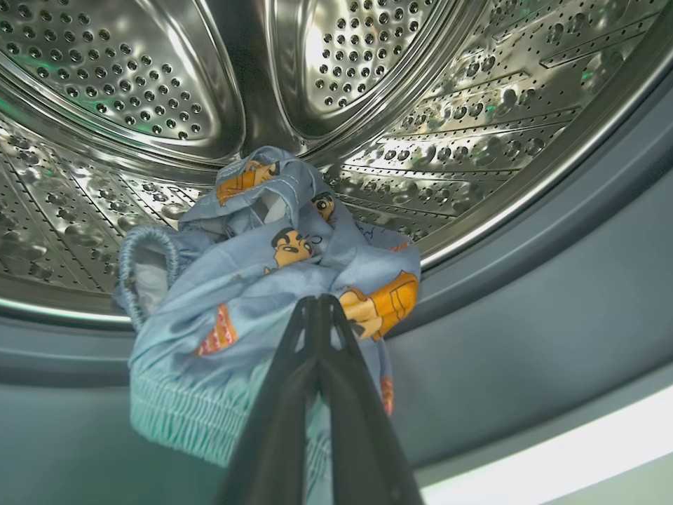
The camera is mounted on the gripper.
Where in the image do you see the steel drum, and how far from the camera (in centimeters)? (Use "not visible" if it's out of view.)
x=90, y=90, 34.7 cm

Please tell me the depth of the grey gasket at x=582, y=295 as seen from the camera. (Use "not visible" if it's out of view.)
Roughly 12.7 cm from the viewpoint.

